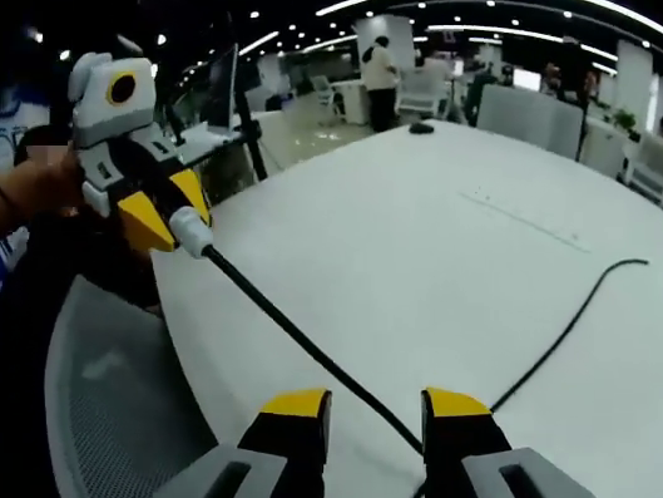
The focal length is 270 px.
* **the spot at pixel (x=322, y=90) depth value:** 166.5 in.
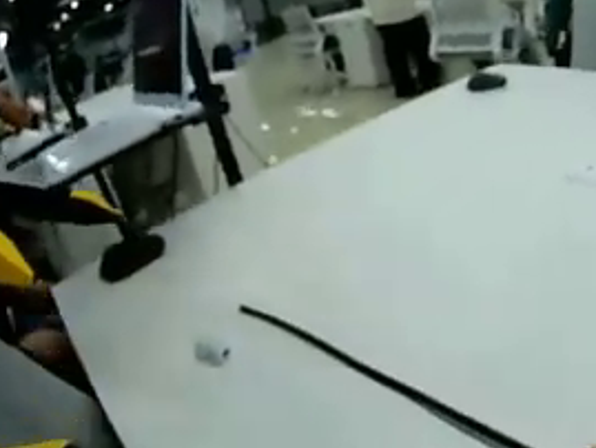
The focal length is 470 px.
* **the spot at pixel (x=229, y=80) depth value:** 86.6 in.
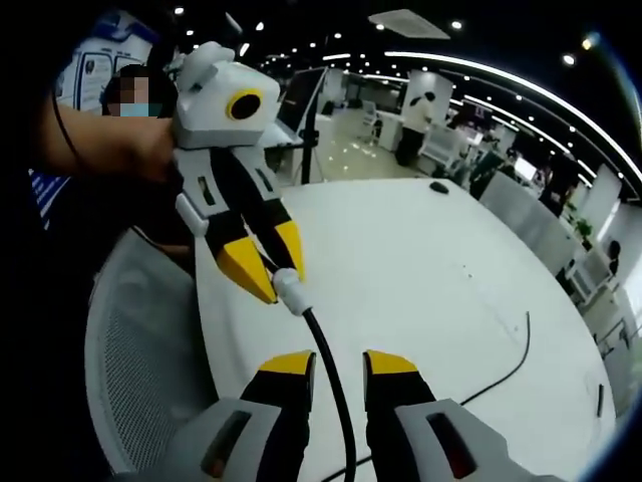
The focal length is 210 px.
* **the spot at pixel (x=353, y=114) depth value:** 182.7 in.
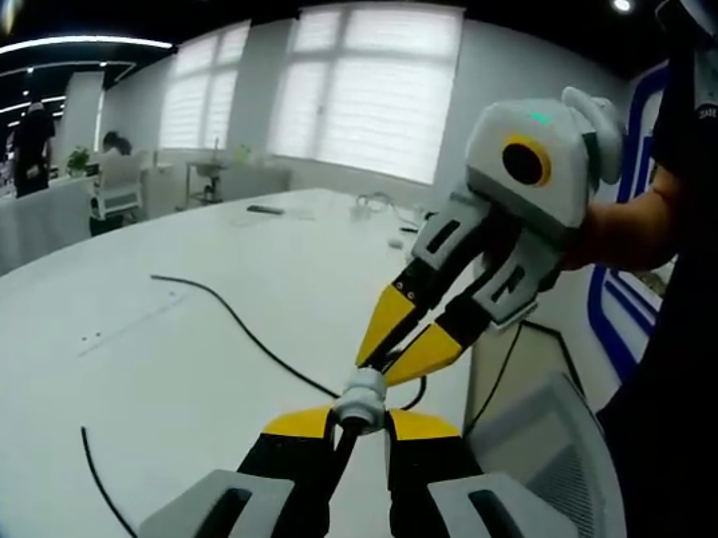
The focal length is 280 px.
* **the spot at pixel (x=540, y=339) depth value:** 84.6 in.
